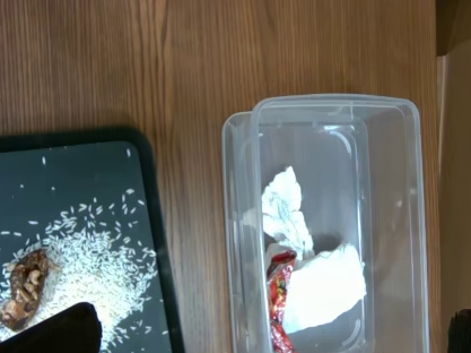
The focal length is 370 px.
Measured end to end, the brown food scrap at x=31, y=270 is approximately 7 centimeters.
